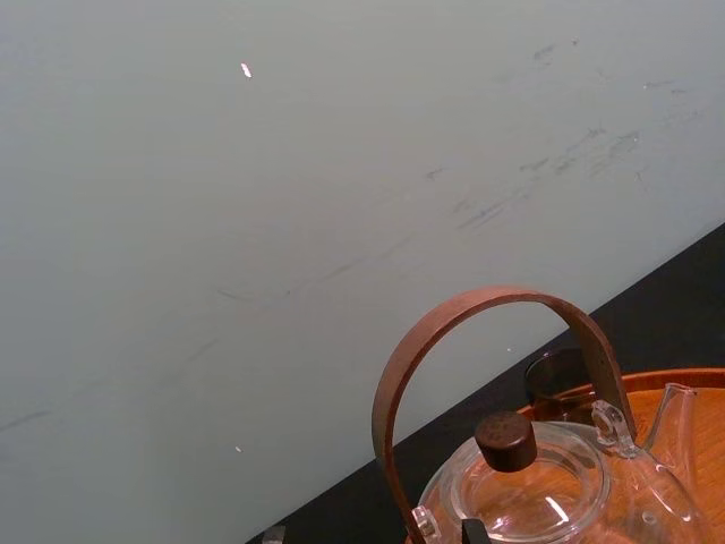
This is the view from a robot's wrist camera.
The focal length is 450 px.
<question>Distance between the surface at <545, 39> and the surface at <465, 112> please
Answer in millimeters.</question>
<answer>112 mm.</answer>
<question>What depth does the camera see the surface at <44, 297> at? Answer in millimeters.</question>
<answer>324 mm.</answer>
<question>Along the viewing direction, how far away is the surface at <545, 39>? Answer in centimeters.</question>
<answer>42.4 cm.</answer>
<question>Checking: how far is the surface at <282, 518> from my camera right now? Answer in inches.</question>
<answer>15.1 in.</answer>
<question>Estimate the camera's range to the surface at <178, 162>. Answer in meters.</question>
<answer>0.340 m.</answer>
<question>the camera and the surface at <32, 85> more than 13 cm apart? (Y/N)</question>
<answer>Y.</answer>
